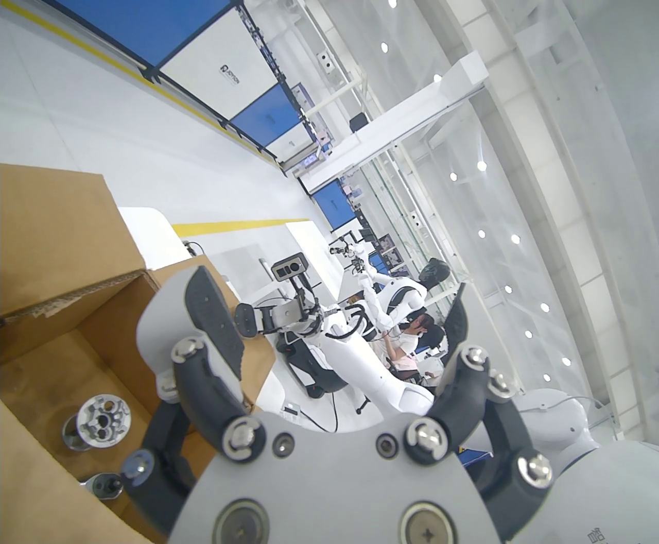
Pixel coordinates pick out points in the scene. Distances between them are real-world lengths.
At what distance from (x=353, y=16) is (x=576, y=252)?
6.613m

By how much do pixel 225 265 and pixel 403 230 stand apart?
19.129 ft

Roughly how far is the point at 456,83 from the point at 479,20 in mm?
923

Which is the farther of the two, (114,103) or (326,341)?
(114,103)

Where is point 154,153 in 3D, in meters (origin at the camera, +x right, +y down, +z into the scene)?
(-1.376, -0.895, 1.785)

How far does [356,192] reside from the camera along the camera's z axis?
22.384 ft

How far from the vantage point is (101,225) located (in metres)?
0.249

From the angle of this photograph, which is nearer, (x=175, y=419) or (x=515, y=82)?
(x=175, y=419)

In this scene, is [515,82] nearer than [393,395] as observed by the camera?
No

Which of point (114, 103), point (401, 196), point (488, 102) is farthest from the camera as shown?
point (401, 196)

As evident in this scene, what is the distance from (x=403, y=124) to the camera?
4.960 metres

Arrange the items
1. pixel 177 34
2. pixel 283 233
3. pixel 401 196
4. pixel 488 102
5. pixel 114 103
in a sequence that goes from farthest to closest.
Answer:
pixel 401 196
pixel 488 102
pixel 283 233
pixel 177 34
pixel 114 103

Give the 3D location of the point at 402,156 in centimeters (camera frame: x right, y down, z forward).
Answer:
(175.0, -306.1, 647.5)

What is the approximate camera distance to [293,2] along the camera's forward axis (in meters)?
4.571

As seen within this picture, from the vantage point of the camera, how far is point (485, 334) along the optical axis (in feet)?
0.313

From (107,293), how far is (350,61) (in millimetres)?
6821

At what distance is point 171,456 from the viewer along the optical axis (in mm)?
66

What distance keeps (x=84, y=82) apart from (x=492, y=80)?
16.518ft

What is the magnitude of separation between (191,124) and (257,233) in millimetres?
1381

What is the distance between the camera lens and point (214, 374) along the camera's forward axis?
0.251 ft

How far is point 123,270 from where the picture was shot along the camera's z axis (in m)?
0.253

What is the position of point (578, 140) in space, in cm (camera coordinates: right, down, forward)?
(398.1, -216.3, 369.0)

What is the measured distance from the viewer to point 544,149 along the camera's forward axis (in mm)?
3894
